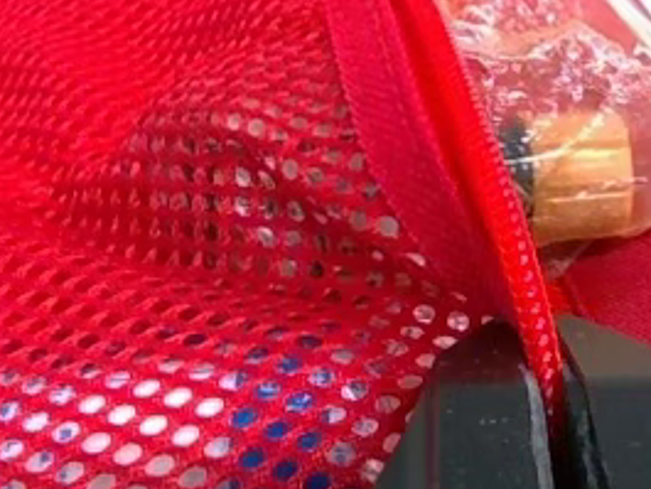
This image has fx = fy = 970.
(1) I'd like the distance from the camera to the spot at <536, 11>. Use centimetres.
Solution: 11.9 centimetres
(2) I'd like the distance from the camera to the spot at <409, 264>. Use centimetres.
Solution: 10.6 centimetres
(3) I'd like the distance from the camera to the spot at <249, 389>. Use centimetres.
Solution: 10.4 centimetres
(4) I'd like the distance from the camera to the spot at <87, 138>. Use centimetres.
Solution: 13.7 centimetres
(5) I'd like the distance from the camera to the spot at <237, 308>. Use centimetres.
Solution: 11.2 centimetres
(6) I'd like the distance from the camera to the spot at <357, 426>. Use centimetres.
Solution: 9.9 centimetres
